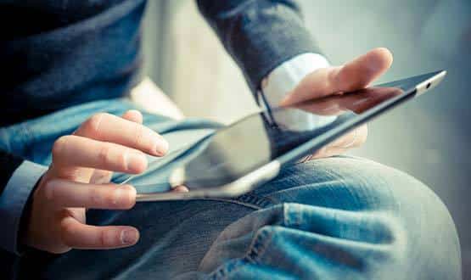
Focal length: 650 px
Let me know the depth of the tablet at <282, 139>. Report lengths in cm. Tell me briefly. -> The camera is separated from the tablet at <282, 139> by 45.4 centimeters.
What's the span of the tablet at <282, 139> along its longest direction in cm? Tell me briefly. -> A ruler laid along the tablet at <282, 139> would read about 23.0 centimeters.
